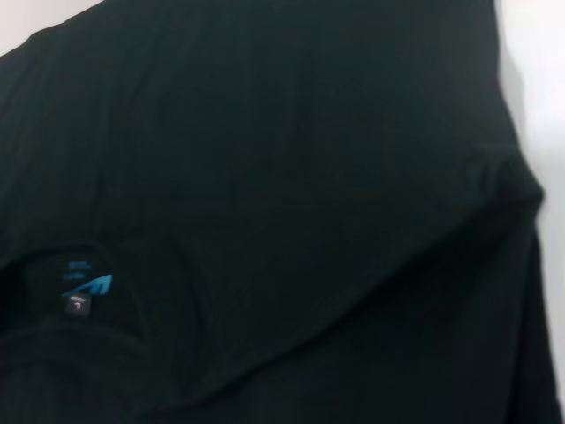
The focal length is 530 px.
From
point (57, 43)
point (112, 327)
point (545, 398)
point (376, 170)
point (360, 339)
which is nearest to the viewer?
point (545, 398)

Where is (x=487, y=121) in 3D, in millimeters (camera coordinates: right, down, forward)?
(97, -44, 260)

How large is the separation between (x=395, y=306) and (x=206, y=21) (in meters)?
0.283

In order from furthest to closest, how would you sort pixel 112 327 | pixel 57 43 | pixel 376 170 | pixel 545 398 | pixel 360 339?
pixel 57 43 → pixel 112 327 → pixel 376 170 → pixel 360 339 → pixel 545 398

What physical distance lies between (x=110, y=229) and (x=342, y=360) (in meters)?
0.195

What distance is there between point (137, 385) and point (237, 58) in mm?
224

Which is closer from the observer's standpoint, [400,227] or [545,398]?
[545,398]

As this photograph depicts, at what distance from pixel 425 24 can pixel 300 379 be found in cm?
20.7

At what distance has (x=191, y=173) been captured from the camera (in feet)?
1.136

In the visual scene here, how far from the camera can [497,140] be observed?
25.3cm

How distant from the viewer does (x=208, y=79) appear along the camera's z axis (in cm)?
38.3

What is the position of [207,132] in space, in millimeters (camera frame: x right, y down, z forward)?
(-53, -54, 356)

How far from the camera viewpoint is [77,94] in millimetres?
463

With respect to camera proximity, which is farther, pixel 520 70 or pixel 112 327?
pixel 112 327

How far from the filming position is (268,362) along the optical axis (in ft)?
0.846

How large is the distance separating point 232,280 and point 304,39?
16.8 cm

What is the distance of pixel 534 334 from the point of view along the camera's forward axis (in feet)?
0.689

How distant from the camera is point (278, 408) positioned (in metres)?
0.245

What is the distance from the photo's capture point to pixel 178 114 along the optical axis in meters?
0.381

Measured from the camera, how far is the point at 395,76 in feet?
0.984

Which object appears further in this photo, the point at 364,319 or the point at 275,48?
the point at 275,48

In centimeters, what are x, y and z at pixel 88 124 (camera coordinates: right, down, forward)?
(-16.0, -7.1, 43.3)

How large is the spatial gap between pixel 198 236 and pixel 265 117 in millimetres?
85
